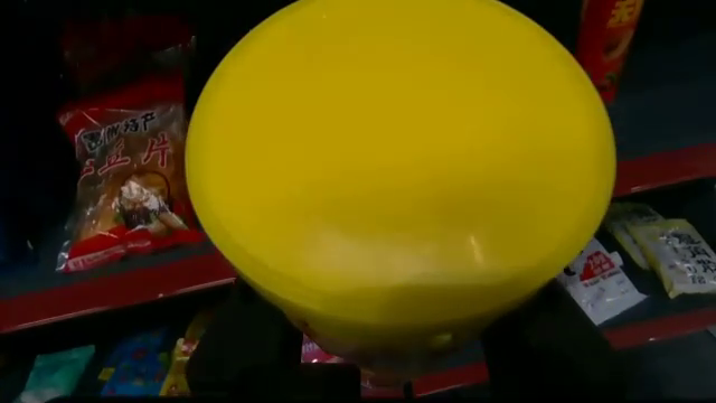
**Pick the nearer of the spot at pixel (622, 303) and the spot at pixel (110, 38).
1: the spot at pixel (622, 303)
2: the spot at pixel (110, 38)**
2

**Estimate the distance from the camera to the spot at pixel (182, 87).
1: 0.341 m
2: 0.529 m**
2

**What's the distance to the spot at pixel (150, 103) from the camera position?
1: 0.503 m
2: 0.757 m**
1

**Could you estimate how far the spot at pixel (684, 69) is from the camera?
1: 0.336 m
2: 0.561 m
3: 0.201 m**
2

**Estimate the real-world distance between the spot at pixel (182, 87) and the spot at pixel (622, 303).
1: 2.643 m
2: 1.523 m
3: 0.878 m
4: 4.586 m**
3

